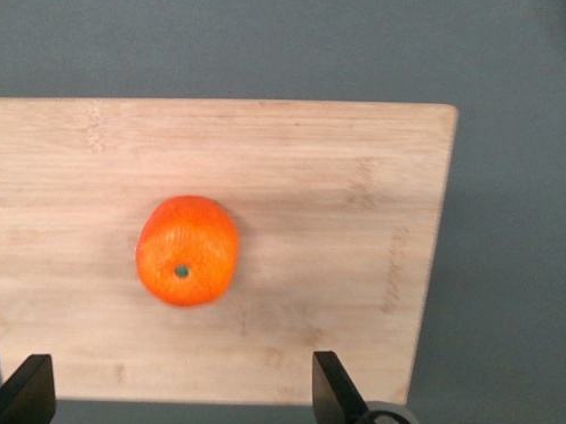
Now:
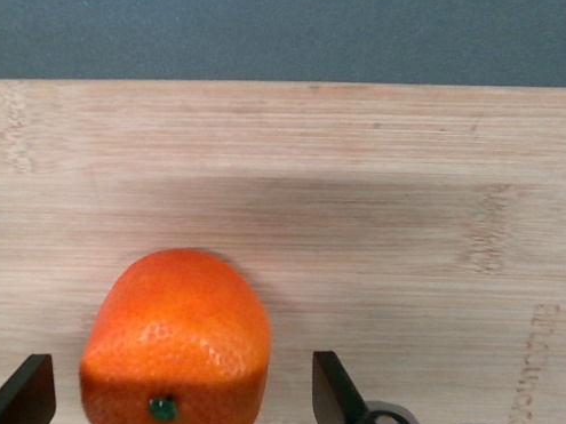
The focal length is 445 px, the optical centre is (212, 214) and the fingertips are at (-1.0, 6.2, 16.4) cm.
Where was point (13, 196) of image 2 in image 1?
[90, 165]
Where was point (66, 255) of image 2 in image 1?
[120, 201]
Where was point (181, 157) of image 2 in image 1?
[188, 142]
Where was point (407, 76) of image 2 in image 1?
[314, 95]
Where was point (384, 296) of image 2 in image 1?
[306, 224]
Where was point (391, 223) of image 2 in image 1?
[308, 180]
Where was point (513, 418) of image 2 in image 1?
[387, 300]
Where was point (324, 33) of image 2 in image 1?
[269, 72]
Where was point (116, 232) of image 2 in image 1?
[150, 187]
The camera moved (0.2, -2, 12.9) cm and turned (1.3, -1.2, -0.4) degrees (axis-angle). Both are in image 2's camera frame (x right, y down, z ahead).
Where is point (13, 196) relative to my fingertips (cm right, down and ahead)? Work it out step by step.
Same point in image 1: (90, 165)
Lens distortion: small
Without the rotation = (90, 165) rotated by (-1.3, 1.2, 0.4) degrees = (101, 175)
Parallax in x = 101 − 13 = 88 px
Pixels from centre = 101 − 212 = -111 px
Depth = (focal length × move right − pixels from centre × move ahead) / parallax = (445 × 0.2 − (-111) × 12.9) / 88 = (89 − (-1431.9)) / 88 = 1520.9 / 88 = 17.3 cm
Right of the camera = (x − centre x) × depth / focal length = (13 − 212) × 17.3 / 445 = -7.7 cm
Down from the camera = (y − centre y) × depth / focal length = (196 − 214) × 17.3 / 445 = -0.7 cm
Offset = (right, down, depth) − fingertips = (-7.7, -0.7, 17.3) − (-1.0, 6.2, 16.4) = (-6.7, -6.9, 0.9) cm
If I closed now, would that point be between the fingertips? no
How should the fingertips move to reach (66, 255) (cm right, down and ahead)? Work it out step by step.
Same point in image 1: (120, 201)
Lens distortion: small
Without the rotation = (120, 201) rotated by (-1.3, 1.2, 0.4) degrees = (130, 211)
Parallax in x = 130 − 66 = 64 px
Pixels from centre = 130 − 212 = -82 px
Depth = (focal length × move right − pixels from centre × move ahead) / parallax = (445 × 0.2 − (-82) × 12.9) / 64 = (89 − (-1057.8)) / 64 = 1146.8 / 64 = 17.9 cm
Right of the camera = (x − centre x) × depth / focal length = (66 − 212) × 17.9 / 445 = -5.9 cm
Down from the camera = (y − centre y) × depth / focal length = (255 − 214) × 17.9 / 445 = 1.6 cm
Offset = (right, down, depth) − fingertips = (-5.9, 1.6, 17.9) − (-1.0, 6.2, 16.4) = (-4.9, -4.6, 1.5) cm
If I closed now, would that point be between the fingertips? no
